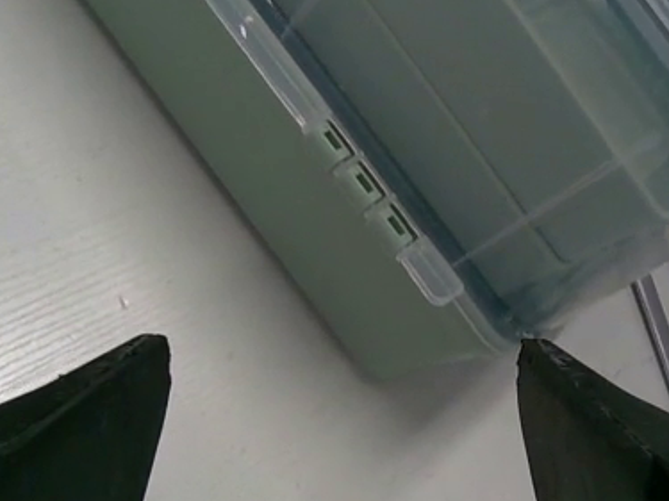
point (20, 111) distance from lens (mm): 326
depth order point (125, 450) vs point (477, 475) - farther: point (477, 475)
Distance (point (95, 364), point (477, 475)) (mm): 291
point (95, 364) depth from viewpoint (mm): 125
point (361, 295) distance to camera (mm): 305
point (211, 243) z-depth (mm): 348
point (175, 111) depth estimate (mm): 350
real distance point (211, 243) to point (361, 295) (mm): 87
